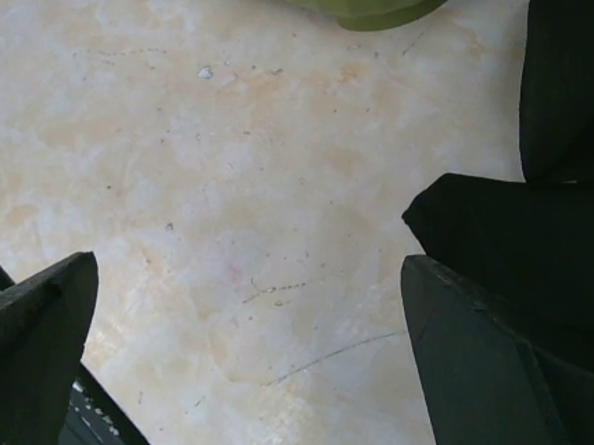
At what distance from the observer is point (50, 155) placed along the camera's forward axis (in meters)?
0.321

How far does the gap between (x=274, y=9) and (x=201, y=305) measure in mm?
168

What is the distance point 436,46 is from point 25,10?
0.911ft

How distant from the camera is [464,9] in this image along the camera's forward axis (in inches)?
10.64

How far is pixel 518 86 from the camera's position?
10.05 inches

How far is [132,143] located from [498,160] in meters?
0.195

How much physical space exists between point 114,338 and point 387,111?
0.183 m

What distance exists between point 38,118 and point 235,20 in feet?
0.461

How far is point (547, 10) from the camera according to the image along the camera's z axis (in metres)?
0.235

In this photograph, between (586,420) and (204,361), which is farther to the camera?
(204,361)

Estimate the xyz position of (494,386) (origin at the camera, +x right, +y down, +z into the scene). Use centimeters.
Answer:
(3.4, 2.8, 9.7)

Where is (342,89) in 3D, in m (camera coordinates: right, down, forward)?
(0.023, -0.069, 0.279)

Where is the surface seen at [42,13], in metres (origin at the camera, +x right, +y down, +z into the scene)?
(-0.173, -0.142, 0.350)

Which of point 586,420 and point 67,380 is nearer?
point 586,420

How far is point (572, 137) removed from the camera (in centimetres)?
21.5

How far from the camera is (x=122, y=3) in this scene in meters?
0.332

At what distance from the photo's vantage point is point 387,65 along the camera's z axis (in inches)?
10.82

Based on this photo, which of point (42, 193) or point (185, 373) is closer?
point (185, 373)

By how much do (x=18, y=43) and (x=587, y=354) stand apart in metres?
0.380

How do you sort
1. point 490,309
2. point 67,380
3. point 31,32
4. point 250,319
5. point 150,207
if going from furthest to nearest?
point 31,32, point 150,207, point 250,319, point 67,380, point 490,309

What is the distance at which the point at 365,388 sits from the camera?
9.67 inches

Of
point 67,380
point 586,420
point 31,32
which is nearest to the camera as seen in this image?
point 586,420

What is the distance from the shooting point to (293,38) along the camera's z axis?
29.3 centimetres
